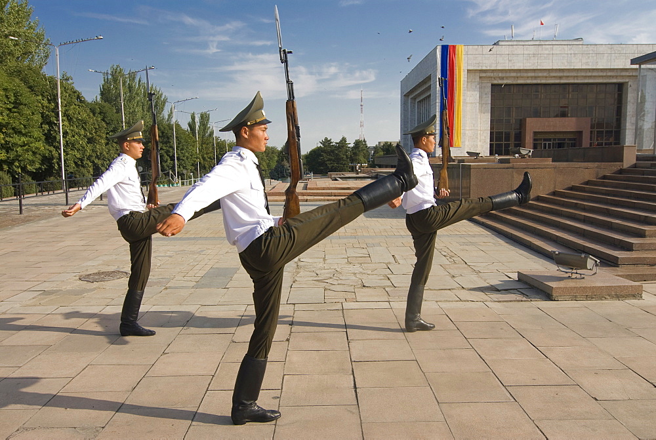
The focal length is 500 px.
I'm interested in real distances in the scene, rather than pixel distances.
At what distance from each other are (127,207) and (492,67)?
44.6 meters

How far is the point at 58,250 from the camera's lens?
10000 millimetres

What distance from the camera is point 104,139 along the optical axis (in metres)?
40.3

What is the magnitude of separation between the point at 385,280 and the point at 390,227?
5.94 m

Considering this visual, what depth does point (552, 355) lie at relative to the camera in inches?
162

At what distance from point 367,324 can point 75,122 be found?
36.4m

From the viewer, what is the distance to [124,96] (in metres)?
57.6

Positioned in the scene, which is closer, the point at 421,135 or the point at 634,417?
the point at 634,417

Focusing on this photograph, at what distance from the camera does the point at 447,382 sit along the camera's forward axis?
364 cm

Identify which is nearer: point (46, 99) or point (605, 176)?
point (605, 176)

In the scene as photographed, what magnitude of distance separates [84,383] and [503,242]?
8516 mm

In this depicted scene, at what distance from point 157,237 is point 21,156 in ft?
65.3

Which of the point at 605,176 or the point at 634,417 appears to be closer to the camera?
the point at 634,417

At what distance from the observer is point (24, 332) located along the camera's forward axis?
4.89 m

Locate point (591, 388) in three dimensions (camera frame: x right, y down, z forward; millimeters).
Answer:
(1854, 1187, 3502)

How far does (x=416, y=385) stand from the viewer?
361cm

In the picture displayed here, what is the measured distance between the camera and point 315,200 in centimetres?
2088

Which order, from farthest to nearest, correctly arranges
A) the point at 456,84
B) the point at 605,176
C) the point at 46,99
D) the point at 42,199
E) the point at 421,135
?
the point at 456,84 → the point at 46,99 → the point at 42,199 → the point at 605,176 → the point at 421,135

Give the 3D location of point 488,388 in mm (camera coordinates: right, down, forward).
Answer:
(1140, 1198, 3537)

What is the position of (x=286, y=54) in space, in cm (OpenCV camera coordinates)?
(-39, -156, 469)

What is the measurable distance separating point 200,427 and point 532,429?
2007mm

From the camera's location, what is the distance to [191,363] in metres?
4.07

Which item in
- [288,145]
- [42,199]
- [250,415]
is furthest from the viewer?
[42,199]
